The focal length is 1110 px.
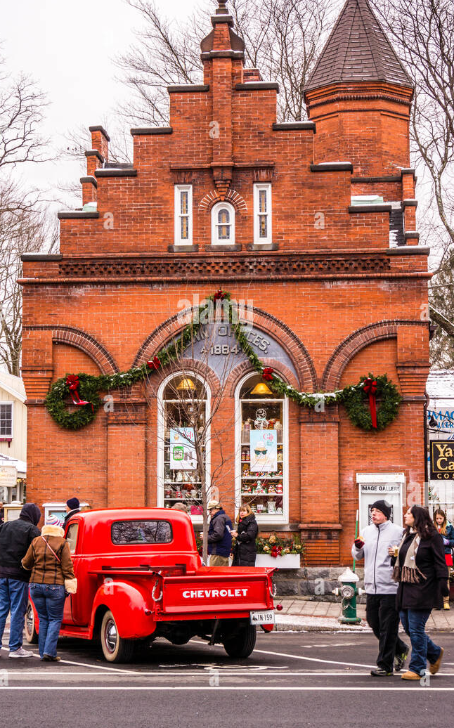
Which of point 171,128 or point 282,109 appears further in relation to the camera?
point 282,109

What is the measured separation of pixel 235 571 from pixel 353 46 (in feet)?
64.7

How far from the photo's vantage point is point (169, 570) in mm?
13035

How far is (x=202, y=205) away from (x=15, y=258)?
75.2 feet

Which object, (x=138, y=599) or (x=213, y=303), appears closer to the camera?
(x=138, y=599)

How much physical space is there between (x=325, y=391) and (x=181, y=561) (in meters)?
8.79

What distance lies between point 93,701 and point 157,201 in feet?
48.0

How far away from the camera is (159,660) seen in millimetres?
12902

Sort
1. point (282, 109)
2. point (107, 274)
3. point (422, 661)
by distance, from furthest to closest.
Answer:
1. point (282, 109)
2. point (107, 274)
3. point (422, 661)

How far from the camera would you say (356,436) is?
2191 cm

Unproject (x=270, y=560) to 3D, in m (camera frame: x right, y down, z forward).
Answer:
(0.84, 3.78, 21.43)

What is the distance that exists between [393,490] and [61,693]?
41.6ft

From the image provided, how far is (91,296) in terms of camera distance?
22.7 metres

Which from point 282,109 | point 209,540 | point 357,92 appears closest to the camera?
point 209,540

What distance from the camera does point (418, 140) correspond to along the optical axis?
30836 millimetres

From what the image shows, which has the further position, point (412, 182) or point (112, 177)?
point (412, 182)

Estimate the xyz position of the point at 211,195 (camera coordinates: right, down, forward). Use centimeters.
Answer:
(-32, -344, 2266)

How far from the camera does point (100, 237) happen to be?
895 inches

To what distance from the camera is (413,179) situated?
95.3 feet

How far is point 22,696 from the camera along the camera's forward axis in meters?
9.84

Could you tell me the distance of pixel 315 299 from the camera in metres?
22.3

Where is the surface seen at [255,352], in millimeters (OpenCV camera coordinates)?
(572, -234, 22319)

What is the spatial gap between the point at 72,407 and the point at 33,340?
1.62 m
